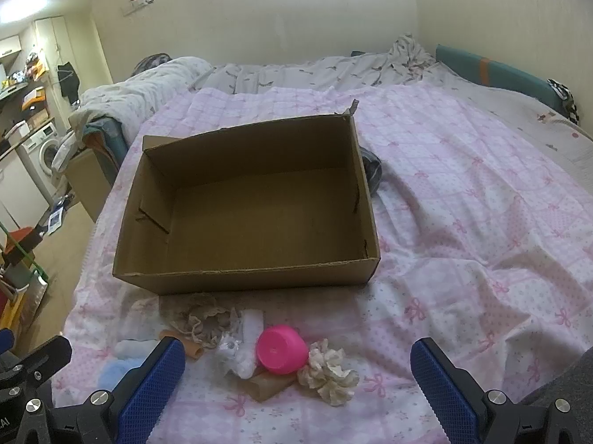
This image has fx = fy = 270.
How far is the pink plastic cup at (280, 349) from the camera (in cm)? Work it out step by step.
Physical size ≈ 4.8 cm
Edge pixels: (264, 329), (297, 371)
Size in pixels = √((297 - 264)² + (371 - 329)²) = 53 px
Distance from the camera = focal length · physical size / size in pixels = 270 · 4.8 / 53 = 24.5 cm
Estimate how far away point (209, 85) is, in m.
0.861
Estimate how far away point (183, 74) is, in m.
0.918
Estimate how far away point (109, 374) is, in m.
0.196
